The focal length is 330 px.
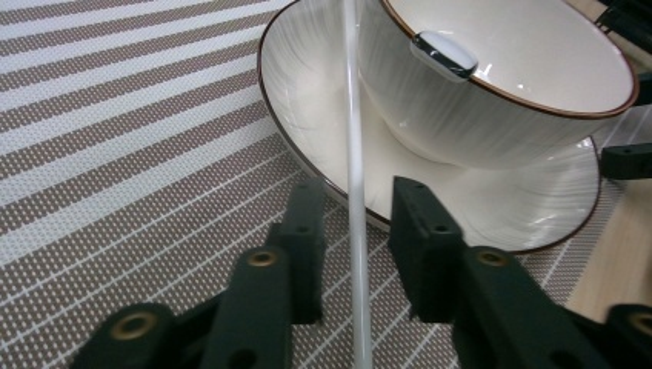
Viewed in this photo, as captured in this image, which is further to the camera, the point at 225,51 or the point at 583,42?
the point at 225,51

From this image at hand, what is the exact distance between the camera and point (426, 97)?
0.376 feet

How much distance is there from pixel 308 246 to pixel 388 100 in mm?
80

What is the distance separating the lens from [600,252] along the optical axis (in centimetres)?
17.9

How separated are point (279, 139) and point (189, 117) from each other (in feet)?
0.144

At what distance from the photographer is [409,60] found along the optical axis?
111 millimetres

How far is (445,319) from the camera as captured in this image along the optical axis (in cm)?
7.9

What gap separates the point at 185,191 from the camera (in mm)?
139

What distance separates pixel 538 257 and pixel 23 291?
0.212 m

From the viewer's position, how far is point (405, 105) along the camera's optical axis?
0.408ft

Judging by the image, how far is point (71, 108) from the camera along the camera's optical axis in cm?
14.7

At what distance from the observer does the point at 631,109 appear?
10.96 inches

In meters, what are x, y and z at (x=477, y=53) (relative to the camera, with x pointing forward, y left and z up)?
(0.183, -0.083, 0.072)

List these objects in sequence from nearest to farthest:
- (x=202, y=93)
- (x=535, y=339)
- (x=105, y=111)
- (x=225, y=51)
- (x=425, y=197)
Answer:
1. (x=535, y=339)
2. (x=425, y=197)
3. (x=105, y=111)
4. (x=202, y=93)
5. (x=225, y=51)

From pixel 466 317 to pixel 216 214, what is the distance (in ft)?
0.334

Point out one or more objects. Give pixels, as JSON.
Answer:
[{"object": "thin white spoon handle", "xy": [352, 139]}]

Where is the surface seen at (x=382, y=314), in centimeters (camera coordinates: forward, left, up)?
(13.1, -2.2, -5.1)

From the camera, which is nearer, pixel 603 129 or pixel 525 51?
pixel 525 51
